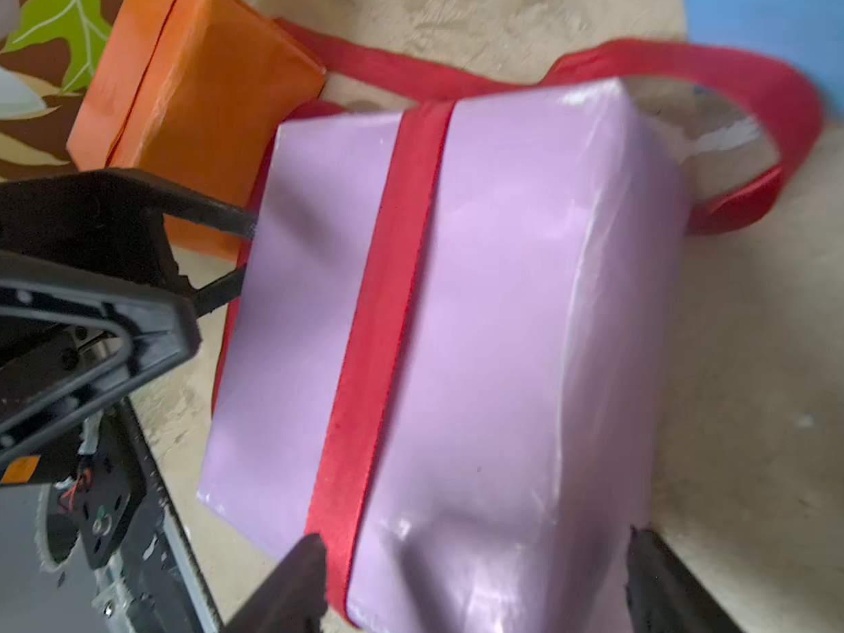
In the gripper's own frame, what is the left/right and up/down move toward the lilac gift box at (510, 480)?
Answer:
right 7 mm, up 12 mm
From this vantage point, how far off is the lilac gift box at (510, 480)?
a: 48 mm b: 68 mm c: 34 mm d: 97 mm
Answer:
d
